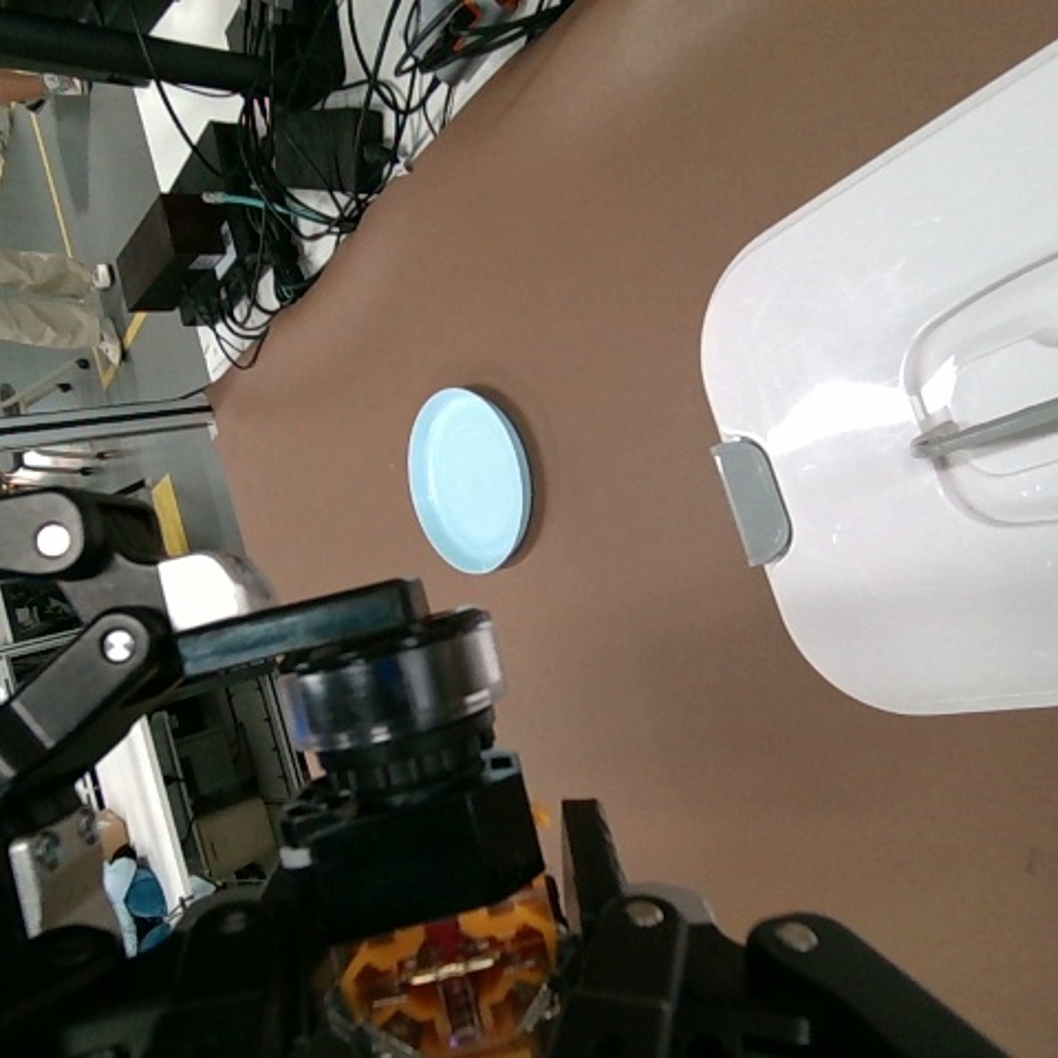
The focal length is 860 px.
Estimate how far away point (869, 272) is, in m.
0.369
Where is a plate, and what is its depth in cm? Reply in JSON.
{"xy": [470, 474], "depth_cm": 85.2}
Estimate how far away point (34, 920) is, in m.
0.133
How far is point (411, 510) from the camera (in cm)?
97.0
